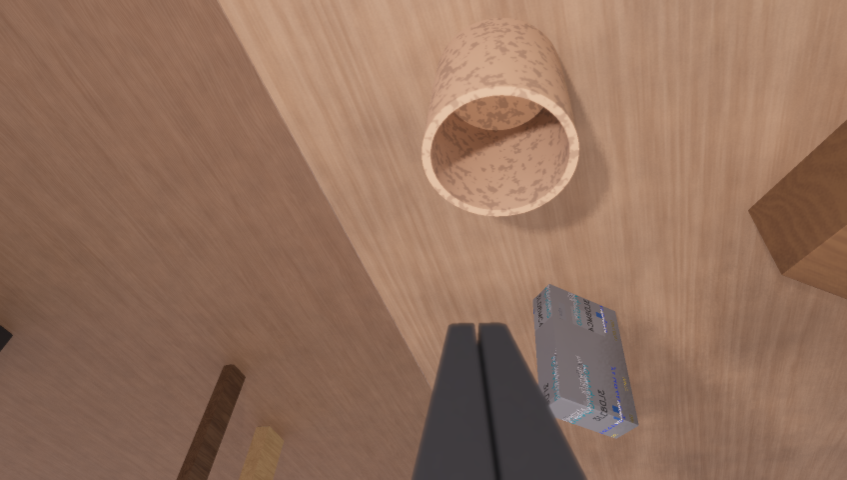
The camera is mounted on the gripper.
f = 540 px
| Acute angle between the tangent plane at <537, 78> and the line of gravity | 0 deg |
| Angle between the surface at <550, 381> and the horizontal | 90 deg |
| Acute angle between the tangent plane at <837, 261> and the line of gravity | 90 deg |
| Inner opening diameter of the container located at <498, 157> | 0.06 meters |
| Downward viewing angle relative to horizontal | 46 deg |
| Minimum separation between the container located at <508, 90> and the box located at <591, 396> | 0.12 meters |
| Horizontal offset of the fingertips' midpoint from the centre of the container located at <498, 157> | 0.05 meters |
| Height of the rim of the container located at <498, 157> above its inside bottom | 0.06 meters |
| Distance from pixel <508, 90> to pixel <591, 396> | 0.20 meters |
